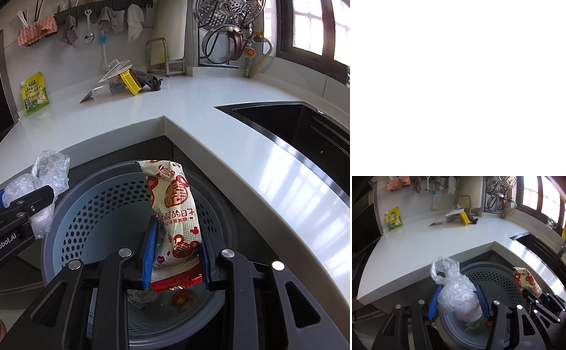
### Could you work out the distance between the grey perforated trash bin near <496, 277> and the dark cloth near <473, 219> in mm?
286

### Determine whether the white L-shaped counter near <416, 245> is located at a distance greater than 500 mm from the camera.
No

### Distance of the yellow lid near <464, 218> from the lens in mm?
305

### How far is the grey perforated trash bin near <496, 277> from me, looking through this camera in mm?
284

### distance camera point <440, 246>
Use mm.
213

